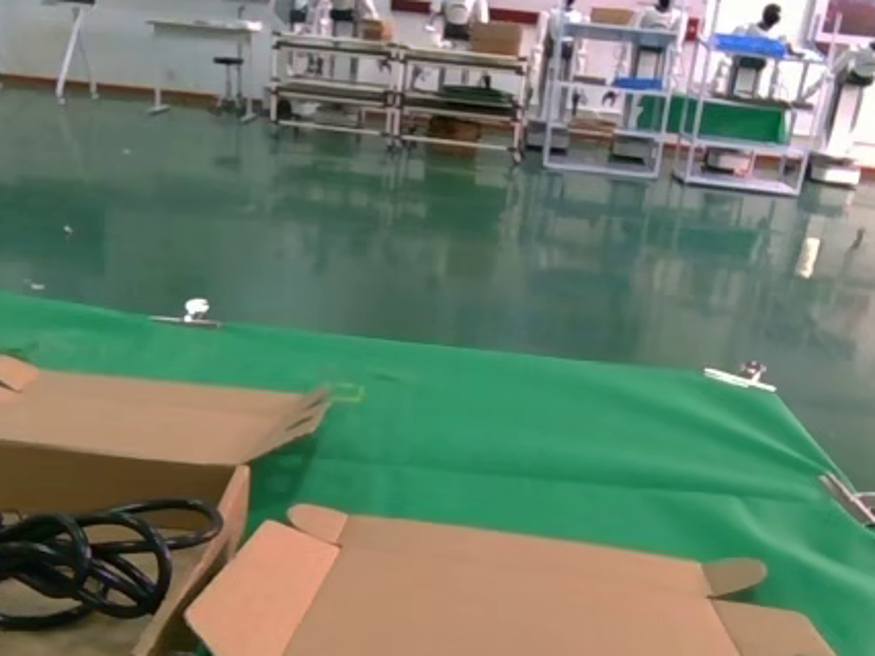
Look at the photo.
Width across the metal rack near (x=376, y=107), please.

960 mm

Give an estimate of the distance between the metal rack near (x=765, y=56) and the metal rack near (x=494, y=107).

Close to 1952 mm.

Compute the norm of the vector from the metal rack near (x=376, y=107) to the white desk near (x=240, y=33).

Roughly 1204 mm in a straight line.

